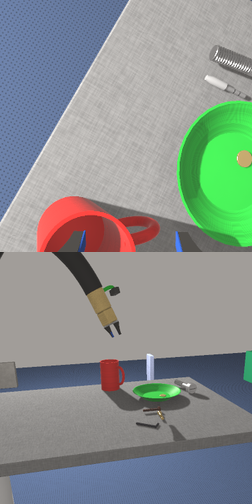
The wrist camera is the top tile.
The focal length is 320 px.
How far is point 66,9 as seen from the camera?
3.915 ft

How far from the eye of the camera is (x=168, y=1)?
398mm

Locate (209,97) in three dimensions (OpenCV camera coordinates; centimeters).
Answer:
(10.2, -3.5, 39.9)

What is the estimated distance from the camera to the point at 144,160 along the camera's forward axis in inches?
14.49

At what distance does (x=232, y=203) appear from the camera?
387 mm

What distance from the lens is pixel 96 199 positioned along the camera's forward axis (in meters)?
0.35

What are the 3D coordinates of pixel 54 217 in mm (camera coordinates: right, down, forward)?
(-58, 74, 260)

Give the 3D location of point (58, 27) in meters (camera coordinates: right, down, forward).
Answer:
(-0.244, -0.358, 1.178)

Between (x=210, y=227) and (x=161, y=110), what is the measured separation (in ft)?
0.47

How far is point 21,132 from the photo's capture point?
3.625 feet

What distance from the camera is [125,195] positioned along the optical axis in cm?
35.8

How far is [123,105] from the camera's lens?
368 mm

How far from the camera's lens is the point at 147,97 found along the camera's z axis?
37.7 centimetres
